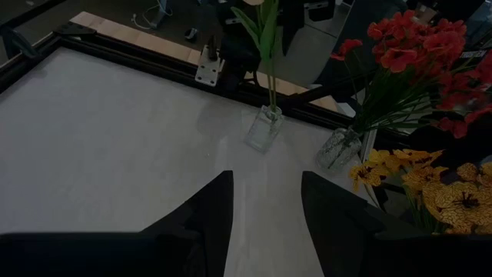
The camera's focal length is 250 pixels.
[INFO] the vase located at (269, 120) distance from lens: 47.7 cm
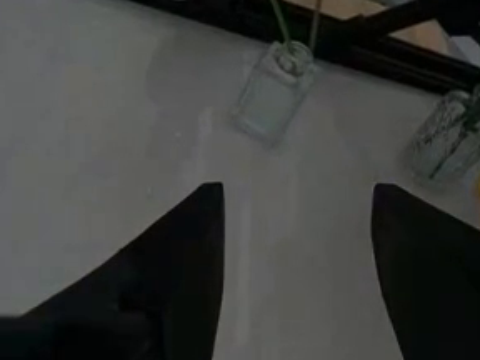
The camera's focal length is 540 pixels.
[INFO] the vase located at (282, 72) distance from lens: 48.2 cm
